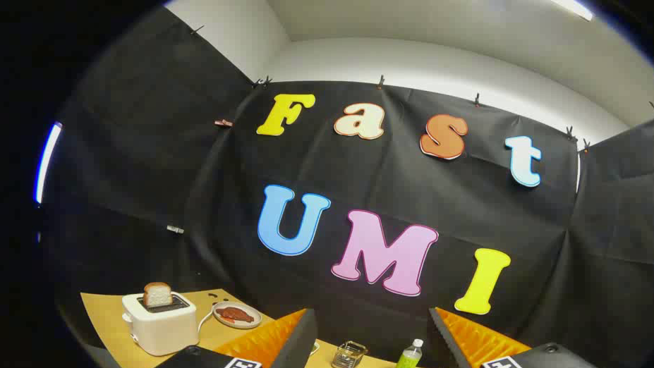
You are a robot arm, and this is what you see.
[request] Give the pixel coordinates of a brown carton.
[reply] Not visible.
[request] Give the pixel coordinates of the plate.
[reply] <237, 315>
